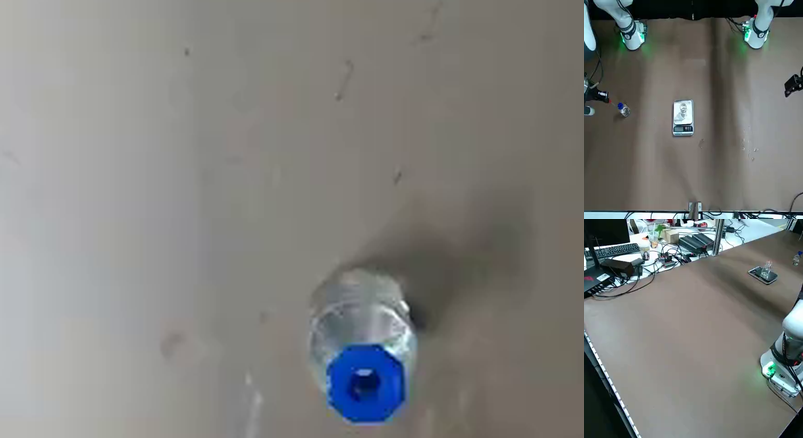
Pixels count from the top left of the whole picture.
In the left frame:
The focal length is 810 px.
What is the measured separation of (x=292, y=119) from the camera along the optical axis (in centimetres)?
43.7

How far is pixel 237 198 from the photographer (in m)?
0.447

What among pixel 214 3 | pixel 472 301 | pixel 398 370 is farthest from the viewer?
pixel 472 301

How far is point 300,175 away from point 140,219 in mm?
93

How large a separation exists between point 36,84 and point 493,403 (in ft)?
1.037

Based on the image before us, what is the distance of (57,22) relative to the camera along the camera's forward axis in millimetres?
429

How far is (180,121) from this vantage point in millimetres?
439

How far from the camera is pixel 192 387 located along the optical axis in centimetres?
47.2

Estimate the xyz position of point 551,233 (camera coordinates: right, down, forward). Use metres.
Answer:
(0.142, 0.008, 0.447)

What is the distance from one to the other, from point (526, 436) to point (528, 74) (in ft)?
0.689

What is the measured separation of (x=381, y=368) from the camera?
35.5 centimetres

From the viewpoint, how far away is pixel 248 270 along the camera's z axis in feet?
1.494

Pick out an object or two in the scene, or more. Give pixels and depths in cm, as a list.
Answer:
- blue-capped dropper bottle (358, 310): 39.7 cm

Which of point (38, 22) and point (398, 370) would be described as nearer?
point (398, 370)

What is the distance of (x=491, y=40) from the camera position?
1.399 ft

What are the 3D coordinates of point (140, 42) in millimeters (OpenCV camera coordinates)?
(-81, -94, 430)

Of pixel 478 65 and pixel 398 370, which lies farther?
pixel 478 65

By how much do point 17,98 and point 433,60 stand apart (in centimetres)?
22.5
